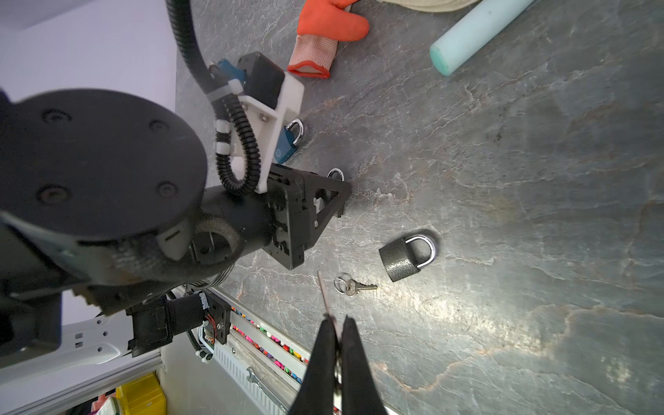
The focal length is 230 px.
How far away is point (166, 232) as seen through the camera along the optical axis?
3.43 inches

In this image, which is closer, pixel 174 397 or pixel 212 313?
pixel 212 313

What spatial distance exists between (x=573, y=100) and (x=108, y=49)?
2.894ft

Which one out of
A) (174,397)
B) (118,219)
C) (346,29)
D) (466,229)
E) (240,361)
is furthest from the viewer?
(174,397)

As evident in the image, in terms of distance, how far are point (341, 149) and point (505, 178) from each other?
159 mm

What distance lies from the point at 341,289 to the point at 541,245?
0.610 ft

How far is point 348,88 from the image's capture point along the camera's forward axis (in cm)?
26.6

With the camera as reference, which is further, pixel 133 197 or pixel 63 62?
pixel 63 62

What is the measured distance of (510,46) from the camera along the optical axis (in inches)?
6.77

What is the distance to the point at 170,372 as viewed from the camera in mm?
631

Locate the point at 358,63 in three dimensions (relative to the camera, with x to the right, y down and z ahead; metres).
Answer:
(0.025, -0.141, 0.258)

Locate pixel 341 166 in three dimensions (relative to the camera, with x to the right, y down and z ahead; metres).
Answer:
(0.006, -0.037, 0.272)

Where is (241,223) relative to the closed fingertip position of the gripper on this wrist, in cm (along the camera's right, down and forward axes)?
(-6.6, -3.5, 7.2)

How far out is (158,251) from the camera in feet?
0.28

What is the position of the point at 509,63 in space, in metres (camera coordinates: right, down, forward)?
(0.129, -0.095, 0.172)

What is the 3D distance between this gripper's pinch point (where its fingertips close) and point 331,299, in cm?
19.4

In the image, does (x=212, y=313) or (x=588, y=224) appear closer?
(x=588, y=224)

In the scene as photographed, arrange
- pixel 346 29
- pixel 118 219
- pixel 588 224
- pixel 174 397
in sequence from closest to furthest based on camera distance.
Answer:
1. pixel 118 219
2. pixel 588 224
3. pixel 346 29
4. pixel 174 397

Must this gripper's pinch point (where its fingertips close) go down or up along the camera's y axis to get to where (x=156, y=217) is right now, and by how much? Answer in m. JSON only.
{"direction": "up", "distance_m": 0.045}

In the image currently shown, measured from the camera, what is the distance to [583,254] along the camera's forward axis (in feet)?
0.49

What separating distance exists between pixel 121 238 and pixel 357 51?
0.867 ft

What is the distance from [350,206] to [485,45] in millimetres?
176

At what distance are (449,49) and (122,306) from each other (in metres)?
0.26

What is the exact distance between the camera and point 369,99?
248 mm

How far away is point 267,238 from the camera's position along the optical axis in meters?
0.19

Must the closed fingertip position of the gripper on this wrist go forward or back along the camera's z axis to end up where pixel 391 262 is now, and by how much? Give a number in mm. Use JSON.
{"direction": "forward", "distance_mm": 123}

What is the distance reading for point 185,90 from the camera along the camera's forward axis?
1.963 feet
